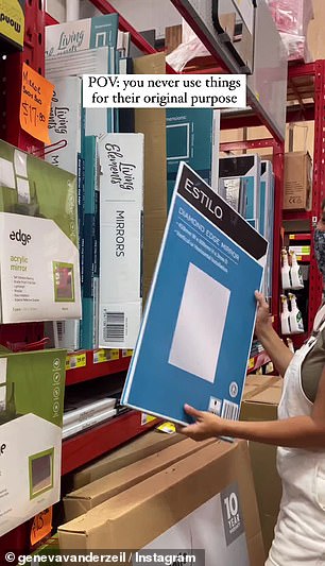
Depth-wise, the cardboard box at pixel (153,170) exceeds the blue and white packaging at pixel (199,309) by 38 cm.
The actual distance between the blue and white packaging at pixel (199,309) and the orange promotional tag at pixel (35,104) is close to 62 cm.
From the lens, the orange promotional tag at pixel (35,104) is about 193 cm away.
